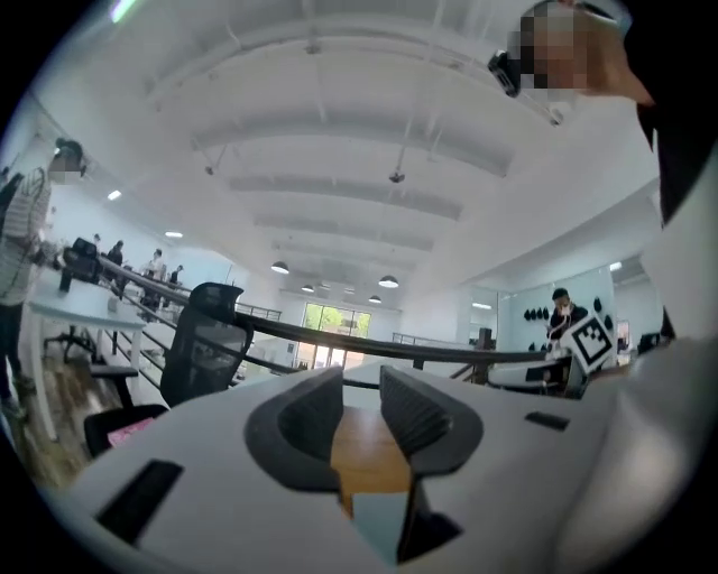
Would you say the point at (x=476, y=193) or the point at (x=449, y=148) is farther from the camera?
Answer:
Looks like the point at (x=476, y=193).
I want to know how far the point at (x=259, y=220) is from the camera. Report lengths in meters.
Answer:
It's 4.62 m away.
Does the point at (x=267, y=220) appear closer to the camera than the point at (x=410, y=186) in this picture?
Answer:
no
Depth reading at the point at (x=373, y=170) in meters?
Answer:
Looks like 2.76 m.
What's the depth to the point at (x=374, y=235) in meters?
Answer:
Estimated at 4.61 m.
